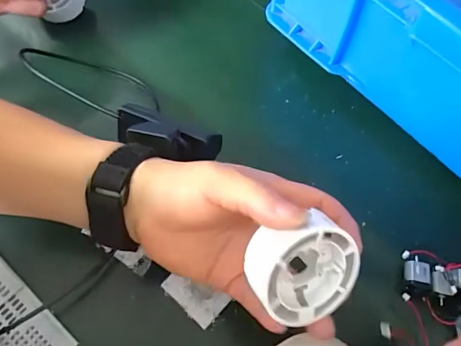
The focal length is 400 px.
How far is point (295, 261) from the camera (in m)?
0.19
